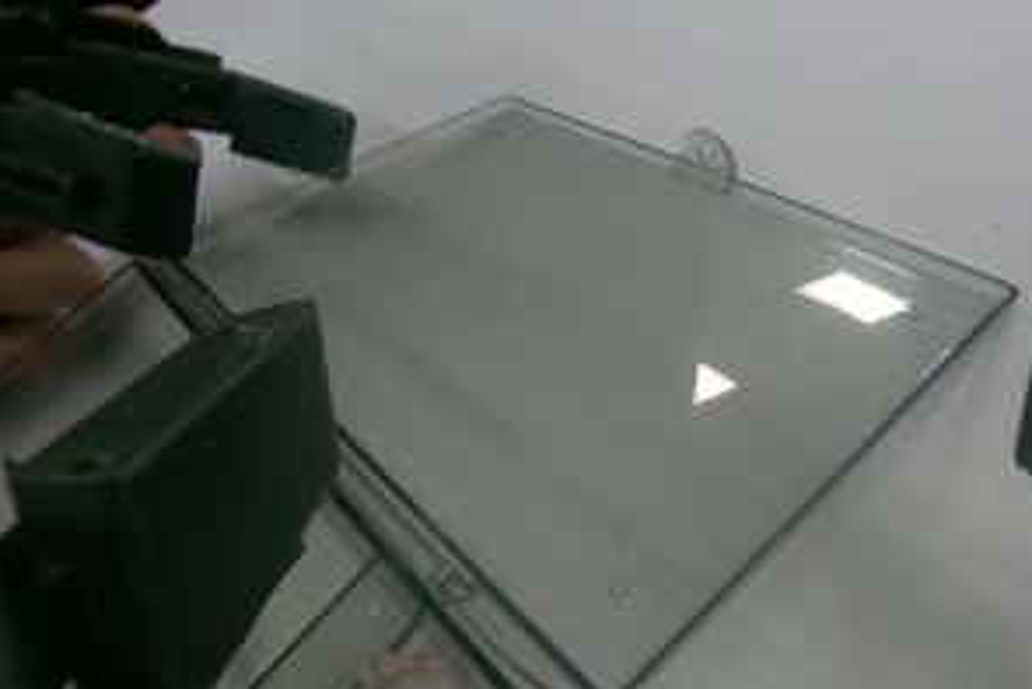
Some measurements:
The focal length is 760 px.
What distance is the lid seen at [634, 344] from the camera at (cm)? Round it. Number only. 19
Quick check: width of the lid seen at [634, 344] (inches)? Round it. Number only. 5
